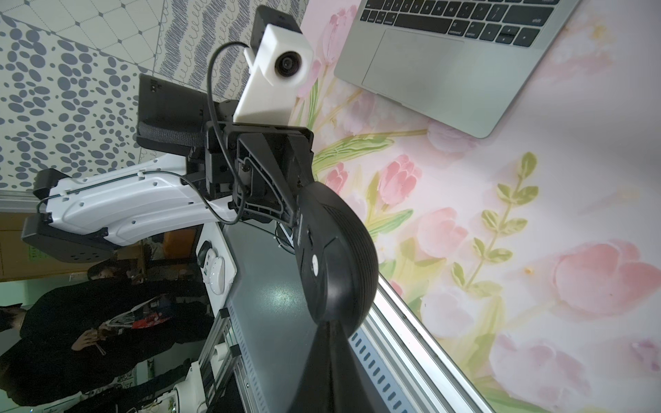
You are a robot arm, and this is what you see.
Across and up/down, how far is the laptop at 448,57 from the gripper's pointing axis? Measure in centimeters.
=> 15.6 centimeters to the right, 11.0 centimeters up
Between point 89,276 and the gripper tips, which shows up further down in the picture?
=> the gripper tips
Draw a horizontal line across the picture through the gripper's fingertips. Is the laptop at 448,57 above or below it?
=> above
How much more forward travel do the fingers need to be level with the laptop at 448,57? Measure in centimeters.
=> 28.7 centimeters
